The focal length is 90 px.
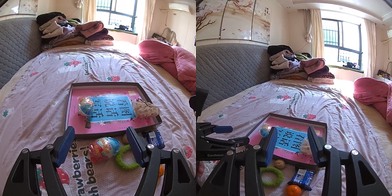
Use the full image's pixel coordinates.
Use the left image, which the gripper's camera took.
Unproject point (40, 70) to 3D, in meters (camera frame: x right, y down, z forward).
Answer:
(-0.369, -0.178, 0.494)

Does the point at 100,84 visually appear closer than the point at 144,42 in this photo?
Yes

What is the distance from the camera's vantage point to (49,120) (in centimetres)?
26.7

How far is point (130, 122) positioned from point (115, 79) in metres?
0.26

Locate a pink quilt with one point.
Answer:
(185, 68)

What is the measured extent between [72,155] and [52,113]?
0.507 ft

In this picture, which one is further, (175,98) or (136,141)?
(175,98)

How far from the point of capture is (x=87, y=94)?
0.37m

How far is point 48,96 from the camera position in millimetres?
343

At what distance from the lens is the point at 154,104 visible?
348 millimetres

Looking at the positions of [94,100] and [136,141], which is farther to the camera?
[94,100]

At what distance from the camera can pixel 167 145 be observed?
0.21 metres

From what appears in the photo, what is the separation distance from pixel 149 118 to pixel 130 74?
12.20 inches

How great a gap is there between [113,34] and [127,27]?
0.76m

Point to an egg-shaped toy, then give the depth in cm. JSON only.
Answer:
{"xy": [86, 106], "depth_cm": 25.9}

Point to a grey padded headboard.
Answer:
(4, 52)

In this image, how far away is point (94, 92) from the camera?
0.38m

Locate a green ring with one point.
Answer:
(125, 159)

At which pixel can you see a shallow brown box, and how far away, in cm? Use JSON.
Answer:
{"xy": [70, 105], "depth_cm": 31.8}

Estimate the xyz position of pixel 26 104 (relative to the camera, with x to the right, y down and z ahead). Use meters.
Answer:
(-0.298, 0.022, 0.302)

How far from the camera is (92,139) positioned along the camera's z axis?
0.769 ft

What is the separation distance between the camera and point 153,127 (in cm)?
24.3

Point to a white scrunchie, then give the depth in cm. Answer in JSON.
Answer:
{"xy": [145, 109], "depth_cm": 25.5}
